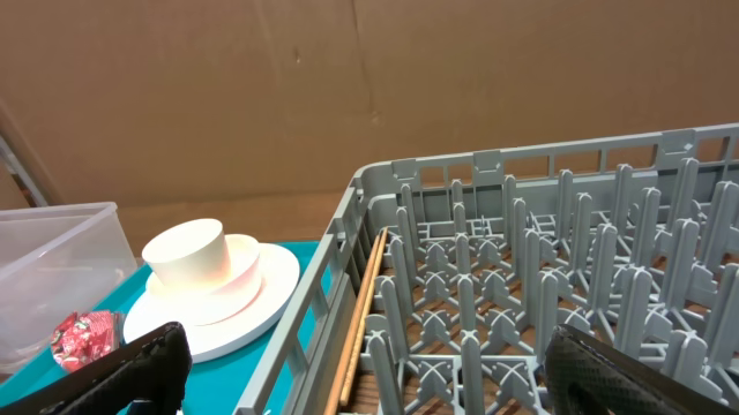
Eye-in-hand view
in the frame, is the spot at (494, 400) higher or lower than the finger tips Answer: lower
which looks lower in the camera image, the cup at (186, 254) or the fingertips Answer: the fingertips
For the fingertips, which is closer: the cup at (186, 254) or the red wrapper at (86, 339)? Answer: the cup
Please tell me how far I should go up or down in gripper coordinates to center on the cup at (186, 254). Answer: down by 11.7 cm
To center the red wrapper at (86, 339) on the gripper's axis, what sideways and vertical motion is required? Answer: left by 28.5 cm and down by 20.8 cm
